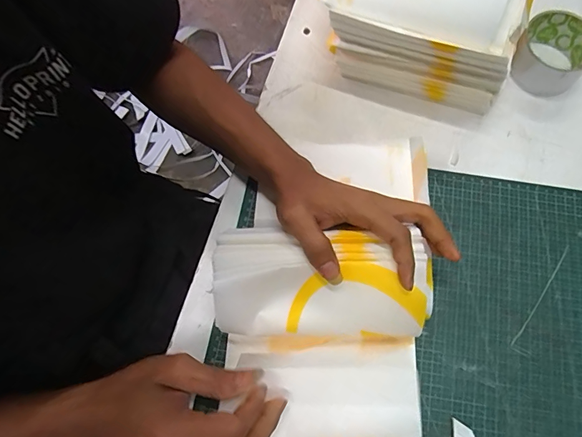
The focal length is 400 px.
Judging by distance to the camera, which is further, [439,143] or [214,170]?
[214,170]

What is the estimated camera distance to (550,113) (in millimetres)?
431

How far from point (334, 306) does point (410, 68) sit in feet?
0.869

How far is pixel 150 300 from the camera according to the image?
47.2cm

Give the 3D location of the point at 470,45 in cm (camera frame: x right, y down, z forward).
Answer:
(16.4, -15.7, 34.6)

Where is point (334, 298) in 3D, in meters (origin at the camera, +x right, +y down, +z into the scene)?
(0.036, 0.066, 0.326)

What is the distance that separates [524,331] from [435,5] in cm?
31.8

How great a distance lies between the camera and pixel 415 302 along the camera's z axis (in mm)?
318

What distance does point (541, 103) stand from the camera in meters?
0.434

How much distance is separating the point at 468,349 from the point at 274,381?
181 millimetres

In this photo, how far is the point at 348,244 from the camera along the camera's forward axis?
32.8 centimetres

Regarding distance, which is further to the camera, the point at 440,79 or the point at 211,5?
the point at 211,5

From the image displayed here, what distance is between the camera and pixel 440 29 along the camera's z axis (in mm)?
354

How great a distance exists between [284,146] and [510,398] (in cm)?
31.8

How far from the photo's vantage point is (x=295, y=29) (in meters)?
0.500

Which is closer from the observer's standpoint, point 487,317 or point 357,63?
point 487,317

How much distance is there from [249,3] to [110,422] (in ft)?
4.899

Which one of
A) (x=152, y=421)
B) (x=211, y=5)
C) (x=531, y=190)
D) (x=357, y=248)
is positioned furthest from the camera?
(x=211, y=5)

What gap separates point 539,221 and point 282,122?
0.298 m

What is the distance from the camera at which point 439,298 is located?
0.370 metres

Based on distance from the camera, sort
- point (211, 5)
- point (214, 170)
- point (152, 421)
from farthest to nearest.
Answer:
point (211, 5), point (214, 170), point (152, 421)

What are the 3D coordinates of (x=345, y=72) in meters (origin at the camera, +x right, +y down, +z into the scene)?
(0.064, -0.170, 0.455)

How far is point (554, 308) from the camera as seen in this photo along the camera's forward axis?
359 mm
